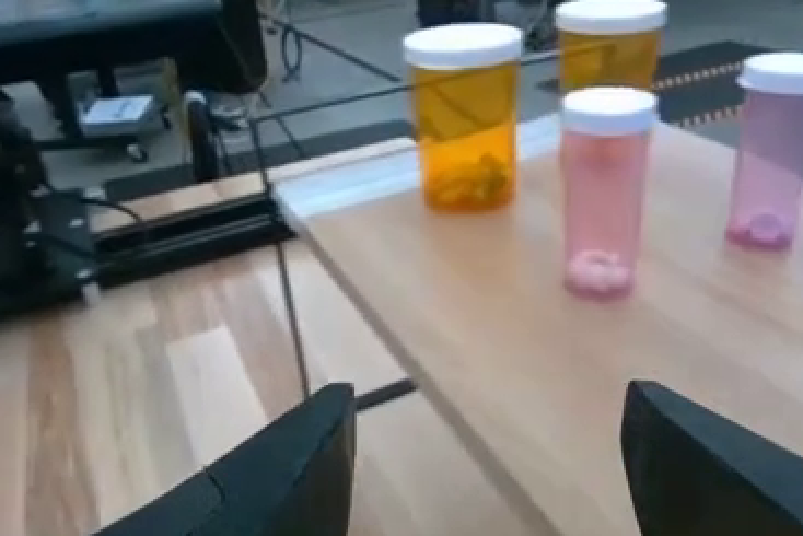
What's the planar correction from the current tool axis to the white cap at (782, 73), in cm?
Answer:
It's 9.9 cm to the right and 4.2 cm up.
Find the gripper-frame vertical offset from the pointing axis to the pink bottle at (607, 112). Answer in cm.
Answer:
Go 3.3 cm up.
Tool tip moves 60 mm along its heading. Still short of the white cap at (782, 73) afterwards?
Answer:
yes
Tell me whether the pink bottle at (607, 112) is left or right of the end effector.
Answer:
My answer: right.
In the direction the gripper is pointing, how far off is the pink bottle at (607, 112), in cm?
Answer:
11.0 cm in the pointing direction.
